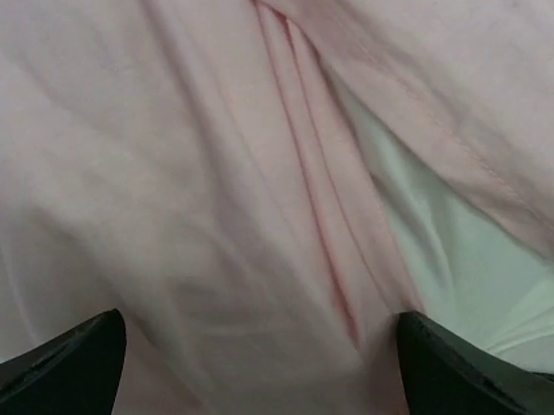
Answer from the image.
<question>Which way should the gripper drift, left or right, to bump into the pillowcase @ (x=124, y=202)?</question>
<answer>left</answer>
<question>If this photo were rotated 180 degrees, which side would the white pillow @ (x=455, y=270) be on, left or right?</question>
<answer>left</answer>
